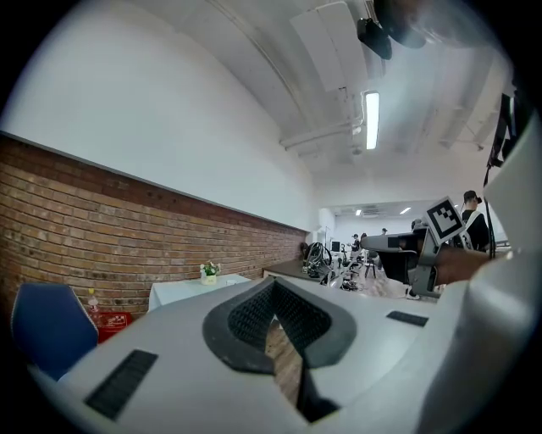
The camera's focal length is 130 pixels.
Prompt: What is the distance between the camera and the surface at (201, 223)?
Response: The camera is 40.9 inches from the surface at (201, 223).

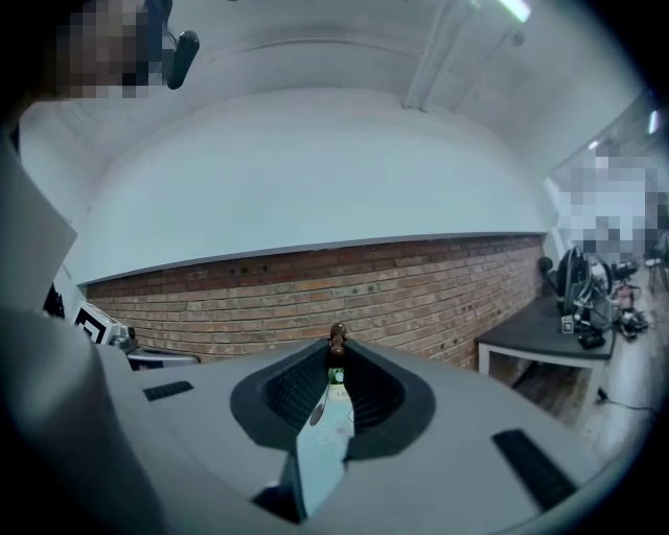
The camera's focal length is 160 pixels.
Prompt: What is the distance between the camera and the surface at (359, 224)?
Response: The camera is 28.3 inches from the surface at (359, 224).

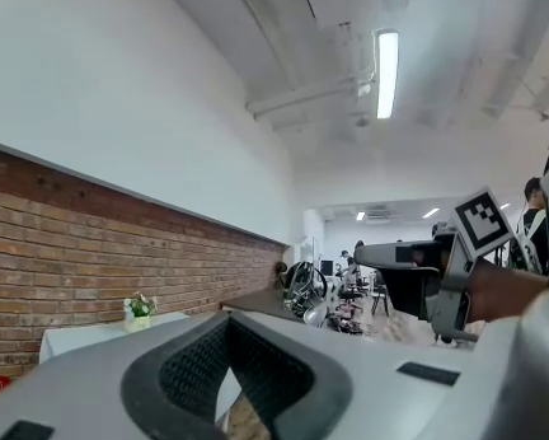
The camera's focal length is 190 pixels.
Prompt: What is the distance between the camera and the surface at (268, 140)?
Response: The camera is 98.4 inches from the surface at (268, 140).

